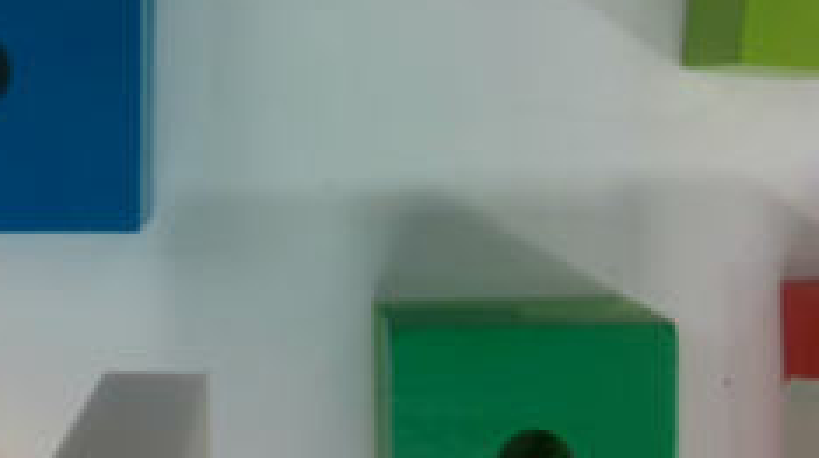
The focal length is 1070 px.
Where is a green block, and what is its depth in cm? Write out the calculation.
Location: (530, 414)
Opposite edges: (379, 419), (673, 419)
Apparent size = 673 − 379 = 294 px
Real size ≈ 6.0 cm
Depth = focal length × real size / apparent size = 1070 × 6.0 / 294 = 21.8 cm
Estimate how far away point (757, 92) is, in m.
0.253
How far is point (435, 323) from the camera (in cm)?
22.7
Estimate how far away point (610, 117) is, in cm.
25.2
